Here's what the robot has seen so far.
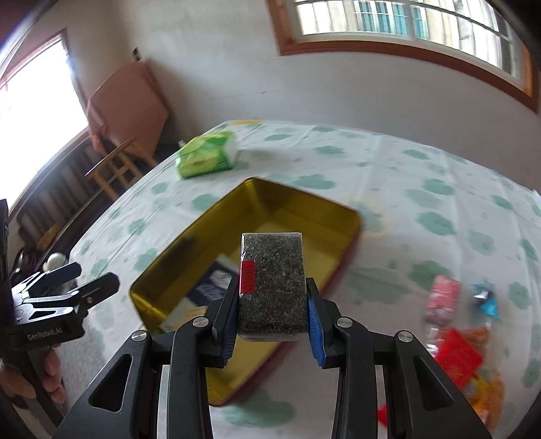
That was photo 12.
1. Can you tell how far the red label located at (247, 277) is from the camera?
108 mm.
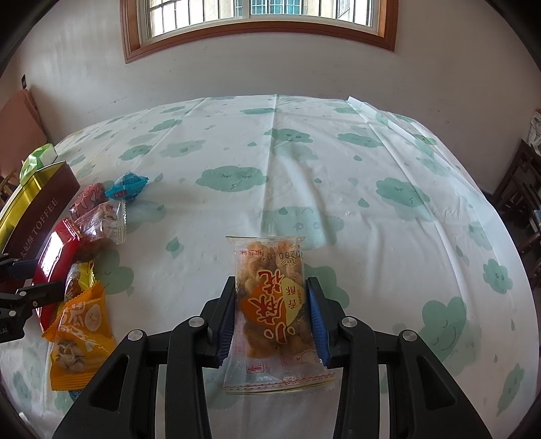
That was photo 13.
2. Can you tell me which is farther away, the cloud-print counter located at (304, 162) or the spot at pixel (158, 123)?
The spot at pixel (158, 123).
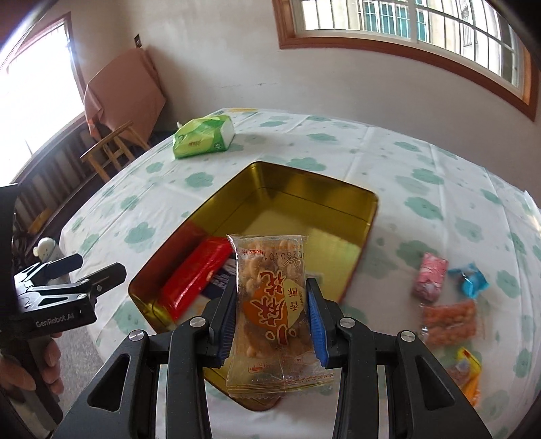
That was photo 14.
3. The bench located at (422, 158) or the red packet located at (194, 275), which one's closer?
The red packet.
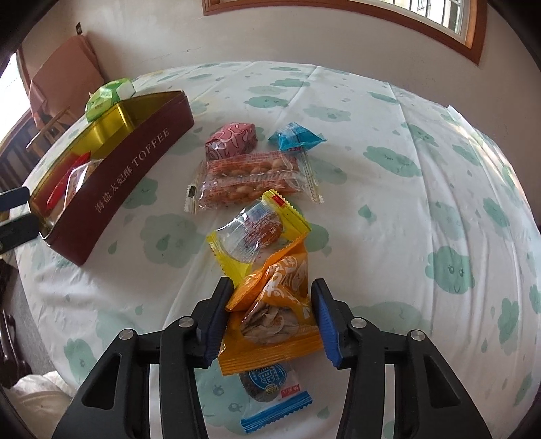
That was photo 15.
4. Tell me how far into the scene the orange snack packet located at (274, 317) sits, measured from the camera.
94 mm.
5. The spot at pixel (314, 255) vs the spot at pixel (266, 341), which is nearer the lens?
The spot at pixel (266, 341).
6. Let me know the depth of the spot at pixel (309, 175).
164 mm.
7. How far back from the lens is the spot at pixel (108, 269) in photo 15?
140 mm.
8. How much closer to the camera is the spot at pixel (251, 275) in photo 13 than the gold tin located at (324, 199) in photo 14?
154 mm.
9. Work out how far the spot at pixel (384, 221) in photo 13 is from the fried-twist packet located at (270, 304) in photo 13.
130 mm.
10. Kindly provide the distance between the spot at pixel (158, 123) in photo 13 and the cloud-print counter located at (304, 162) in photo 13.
328 mm.
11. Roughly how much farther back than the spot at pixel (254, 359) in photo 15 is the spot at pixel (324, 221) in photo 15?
68 mm.
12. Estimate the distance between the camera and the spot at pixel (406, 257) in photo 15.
138 mm.
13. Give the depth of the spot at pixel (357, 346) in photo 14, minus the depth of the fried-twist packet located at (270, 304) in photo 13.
-43 mm.
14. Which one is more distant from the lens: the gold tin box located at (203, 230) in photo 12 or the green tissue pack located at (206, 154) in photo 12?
The green tissue pack.
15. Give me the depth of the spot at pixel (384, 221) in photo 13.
169 mm.
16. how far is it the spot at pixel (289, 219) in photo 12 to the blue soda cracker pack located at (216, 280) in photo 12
132 mm.
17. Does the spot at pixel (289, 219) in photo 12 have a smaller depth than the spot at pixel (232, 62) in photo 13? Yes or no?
Yes.
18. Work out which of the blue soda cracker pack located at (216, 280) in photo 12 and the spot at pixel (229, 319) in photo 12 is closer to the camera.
The spot at pixel (229, 319) in photo 12.
